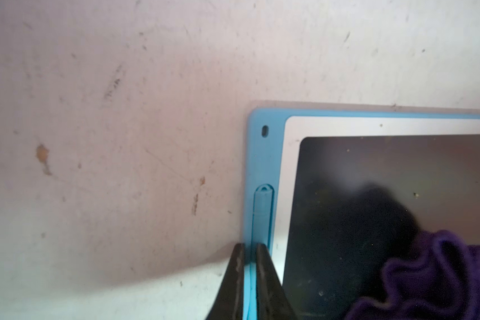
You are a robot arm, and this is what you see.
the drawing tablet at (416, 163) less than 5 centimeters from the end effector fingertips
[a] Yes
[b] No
b

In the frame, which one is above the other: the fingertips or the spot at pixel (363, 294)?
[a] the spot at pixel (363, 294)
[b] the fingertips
b

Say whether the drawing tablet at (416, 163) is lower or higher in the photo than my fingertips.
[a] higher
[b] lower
a

